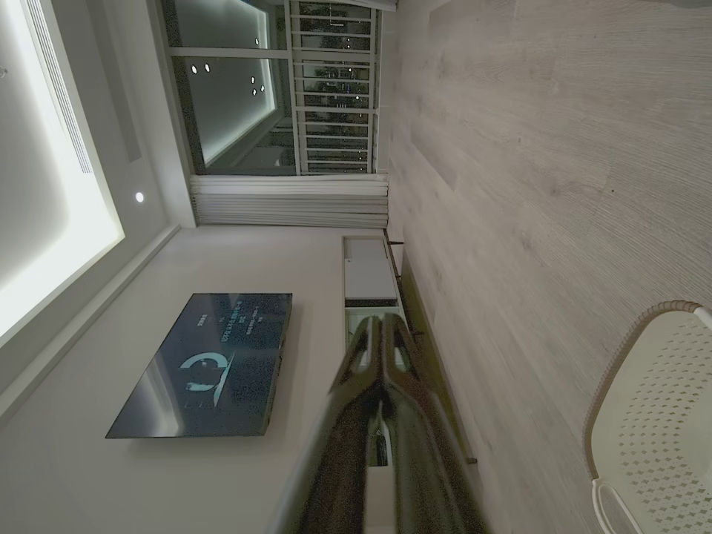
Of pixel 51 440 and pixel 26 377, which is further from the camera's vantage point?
pixel 26 377

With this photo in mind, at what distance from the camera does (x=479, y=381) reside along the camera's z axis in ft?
4.594

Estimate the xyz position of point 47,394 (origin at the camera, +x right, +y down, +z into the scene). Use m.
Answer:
(-1.775, 0.733, 2.190)

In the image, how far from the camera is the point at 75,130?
322.2cm

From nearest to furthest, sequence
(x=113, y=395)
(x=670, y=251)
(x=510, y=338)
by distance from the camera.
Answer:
(x=670, y=251) → (x=510, y=338) → (x=113, y=395)

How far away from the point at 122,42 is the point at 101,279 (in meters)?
2.364

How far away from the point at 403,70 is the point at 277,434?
2898 mm

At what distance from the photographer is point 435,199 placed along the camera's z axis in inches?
79.45

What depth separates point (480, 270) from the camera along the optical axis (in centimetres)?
136.0

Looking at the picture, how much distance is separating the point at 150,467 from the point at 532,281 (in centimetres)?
187.6

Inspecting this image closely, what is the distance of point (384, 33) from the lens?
3671 mm

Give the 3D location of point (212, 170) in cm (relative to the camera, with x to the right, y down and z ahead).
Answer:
(-177.3, -119.6, 471.2)

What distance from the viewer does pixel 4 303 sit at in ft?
8.150

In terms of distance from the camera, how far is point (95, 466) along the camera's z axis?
5.843 ft

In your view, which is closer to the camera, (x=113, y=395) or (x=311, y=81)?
(x=113, y=395)

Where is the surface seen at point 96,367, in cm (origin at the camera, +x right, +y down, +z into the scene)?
(-161.2, 62.7, 237.5)

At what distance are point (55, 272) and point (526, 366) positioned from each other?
134.21 inches

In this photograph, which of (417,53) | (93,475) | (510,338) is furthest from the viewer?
(417,53)

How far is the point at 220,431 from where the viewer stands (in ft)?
6.035

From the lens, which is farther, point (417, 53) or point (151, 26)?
point (151, 26)

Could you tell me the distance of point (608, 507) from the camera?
1.482ft

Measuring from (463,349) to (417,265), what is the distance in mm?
1060

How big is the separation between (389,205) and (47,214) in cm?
300.9
